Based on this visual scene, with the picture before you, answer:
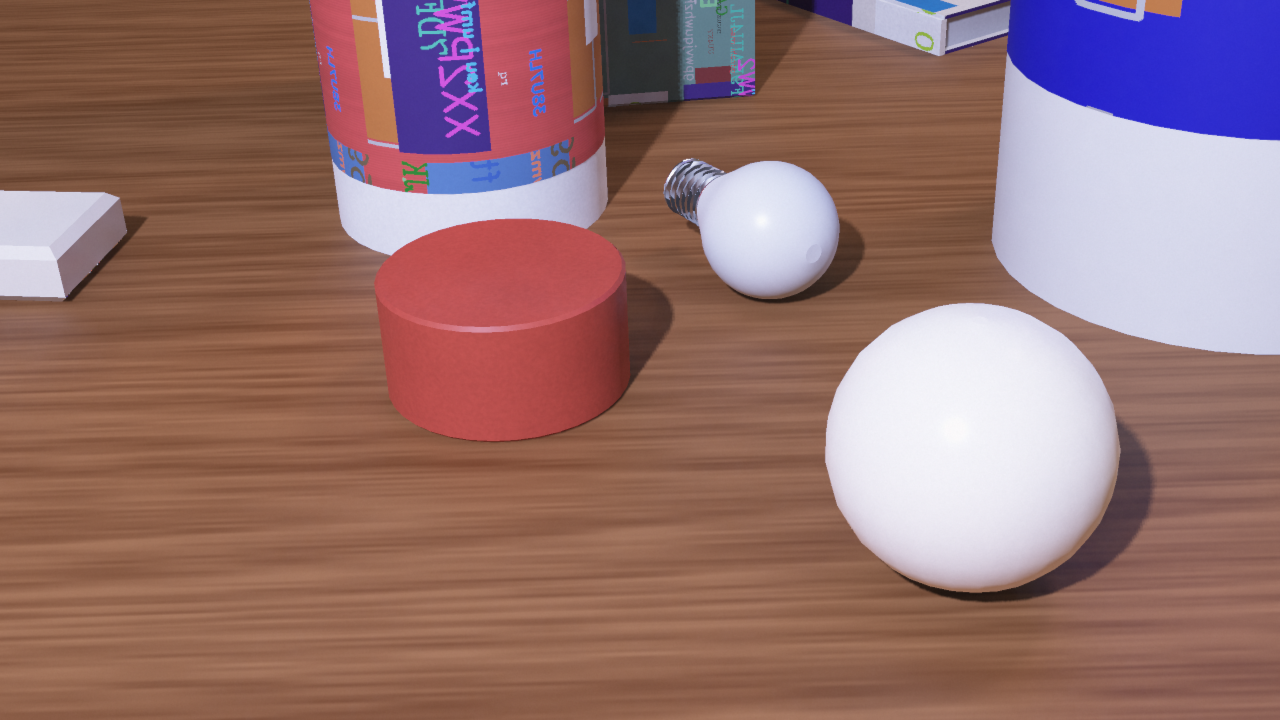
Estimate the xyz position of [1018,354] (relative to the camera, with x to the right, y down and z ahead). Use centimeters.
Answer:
(4.9, -0.1, 20.5)

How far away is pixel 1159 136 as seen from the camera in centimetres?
26.8

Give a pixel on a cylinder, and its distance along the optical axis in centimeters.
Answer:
[504,328], 25.2 centimeters

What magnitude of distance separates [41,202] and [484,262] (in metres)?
0.112

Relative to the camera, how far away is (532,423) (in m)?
0.261

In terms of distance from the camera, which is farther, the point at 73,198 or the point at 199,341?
the point at 73,198

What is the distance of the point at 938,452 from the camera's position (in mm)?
202

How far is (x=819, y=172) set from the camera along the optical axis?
357 mm

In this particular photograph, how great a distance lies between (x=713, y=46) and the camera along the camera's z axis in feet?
1.286

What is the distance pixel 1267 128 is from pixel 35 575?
20.6cm

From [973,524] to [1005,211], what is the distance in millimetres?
121

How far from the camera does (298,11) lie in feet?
1.566

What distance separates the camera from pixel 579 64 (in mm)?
317

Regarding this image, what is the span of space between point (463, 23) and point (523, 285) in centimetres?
6.3

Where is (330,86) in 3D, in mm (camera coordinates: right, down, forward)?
(-62, -55, 318)

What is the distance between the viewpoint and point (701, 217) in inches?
11.84

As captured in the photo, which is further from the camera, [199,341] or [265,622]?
[199,341]

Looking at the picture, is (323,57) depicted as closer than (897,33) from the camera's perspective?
Yes
